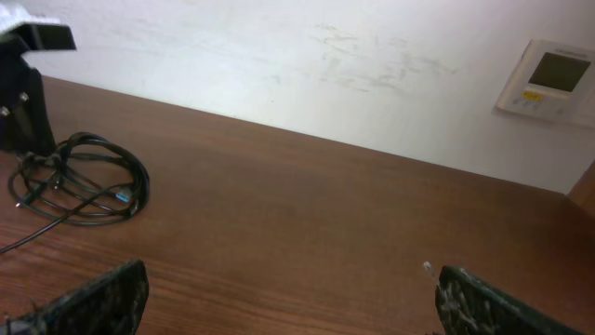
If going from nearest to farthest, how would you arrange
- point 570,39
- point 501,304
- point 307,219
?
point 501,304
point 307,219
point 570,39

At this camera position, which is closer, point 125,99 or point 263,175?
point 263,175

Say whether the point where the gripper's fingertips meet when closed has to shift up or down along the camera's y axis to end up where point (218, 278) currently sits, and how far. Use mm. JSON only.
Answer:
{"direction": "down", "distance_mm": 72}

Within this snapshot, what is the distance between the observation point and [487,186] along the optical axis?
0.59m

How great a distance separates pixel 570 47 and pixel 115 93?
2.762 ft

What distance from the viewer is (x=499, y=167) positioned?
62.7cm

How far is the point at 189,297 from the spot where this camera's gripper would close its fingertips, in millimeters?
208

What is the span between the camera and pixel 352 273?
12.84 inches

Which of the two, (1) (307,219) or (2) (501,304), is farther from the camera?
(1) (307,219)

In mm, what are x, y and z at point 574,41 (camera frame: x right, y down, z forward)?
(475, -213, 510)

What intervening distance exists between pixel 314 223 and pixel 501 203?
15.05 inches

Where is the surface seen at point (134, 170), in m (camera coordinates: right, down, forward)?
(-0.205, 0.006, 0.384)

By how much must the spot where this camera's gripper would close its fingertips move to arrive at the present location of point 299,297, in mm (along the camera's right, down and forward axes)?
(5, 89, 191)

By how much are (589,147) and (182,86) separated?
81.8cm

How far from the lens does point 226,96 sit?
61.1cm

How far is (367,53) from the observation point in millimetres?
550

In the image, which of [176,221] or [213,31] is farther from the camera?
[213,31]

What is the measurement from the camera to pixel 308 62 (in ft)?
1.86

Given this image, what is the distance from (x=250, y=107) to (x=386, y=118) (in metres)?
0.28

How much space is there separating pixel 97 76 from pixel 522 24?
31.55 inches

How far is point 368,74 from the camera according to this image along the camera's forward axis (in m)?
0.57

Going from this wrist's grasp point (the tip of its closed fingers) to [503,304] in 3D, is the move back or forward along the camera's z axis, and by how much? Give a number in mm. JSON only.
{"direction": "back", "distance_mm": 28}

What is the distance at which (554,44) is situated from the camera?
50.7cm

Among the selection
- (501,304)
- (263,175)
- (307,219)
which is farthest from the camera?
(263,175)

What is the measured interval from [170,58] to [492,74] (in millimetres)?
605

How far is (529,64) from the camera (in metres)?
0.52

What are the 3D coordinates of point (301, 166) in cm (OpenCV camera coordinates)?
(1.2, 0.0, 51.0)
